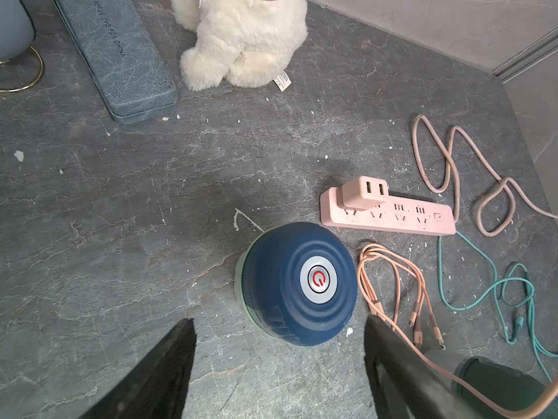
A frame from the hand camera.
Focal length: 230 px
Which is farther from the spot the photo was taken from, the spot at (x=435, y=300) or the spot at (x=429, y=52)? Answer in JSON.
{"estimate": "spot at (x=429, y=52)"}
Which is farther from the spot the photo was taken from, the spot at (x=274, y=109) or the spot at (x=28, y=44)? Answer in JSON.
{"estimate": "spot at (x=274, y=109)"}
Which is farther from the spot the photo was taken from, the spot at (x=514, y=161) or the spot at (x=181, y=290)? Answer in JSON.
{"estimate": "spot at (x=514, y=161)"}
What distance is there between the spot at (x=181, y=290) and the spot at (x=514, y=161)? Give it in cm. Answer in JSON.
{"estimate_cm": 74.9}
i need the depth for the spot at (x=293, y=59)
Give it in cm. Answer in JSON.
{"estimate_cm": 36.3}
